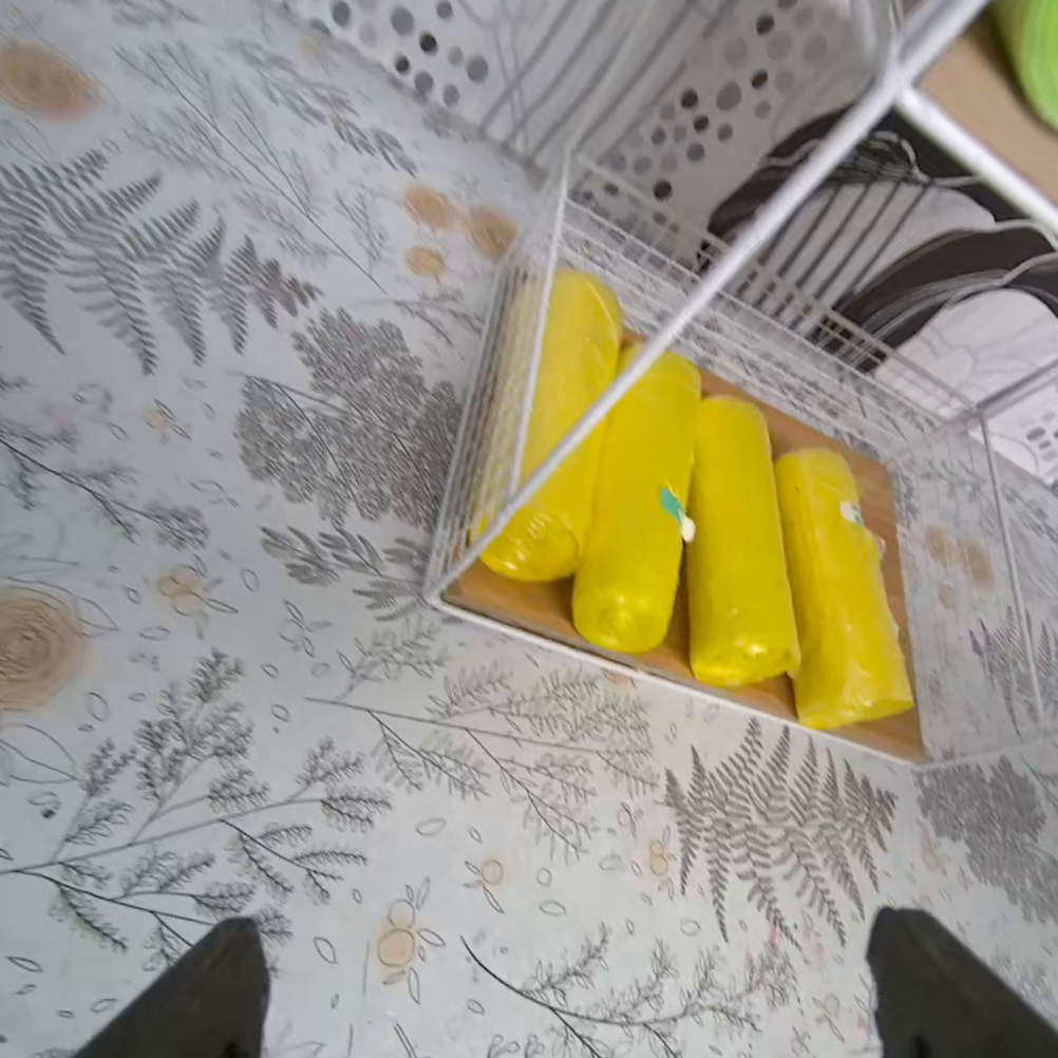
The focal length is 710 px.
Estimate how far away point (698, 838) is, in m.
0.324
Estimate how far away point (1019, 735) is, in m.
0.471
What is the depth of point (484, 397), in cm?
34.4
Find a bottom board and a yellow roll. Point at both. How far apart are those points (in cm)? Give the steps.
Bottom board: at (531, 607), depth ≈ 31.5 cm
Yellow roll: at (855, 669), depth ≈ 33.8 cm
Gap in the image plane ≈ 15.5 cm
Depth gap = 33.8 - 31.5 = 2.3 cm
Total distance = √(gap in the image plane² + depth gap²) = √(15.5² + 2.3²) = 15.7 cm
